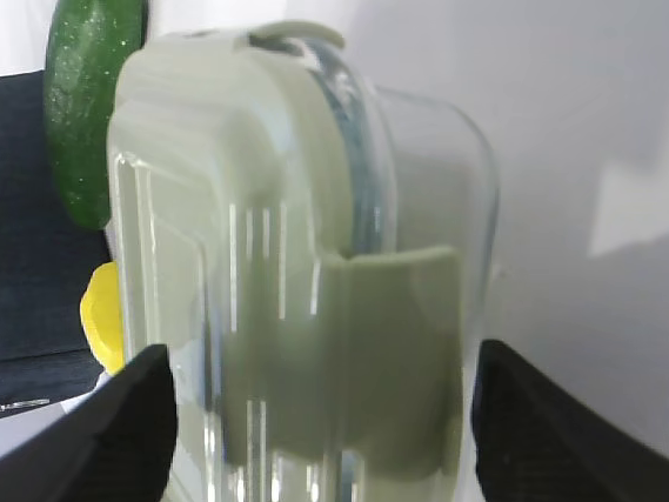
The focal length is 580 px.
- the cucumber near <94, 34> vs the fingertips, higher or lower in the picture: higher
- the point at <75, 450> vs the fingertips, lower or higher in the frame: lower
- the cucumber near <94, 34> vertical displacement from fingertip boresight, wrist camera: up 5.7 cm
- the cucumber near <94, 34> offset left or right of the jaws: left 10.1 cm
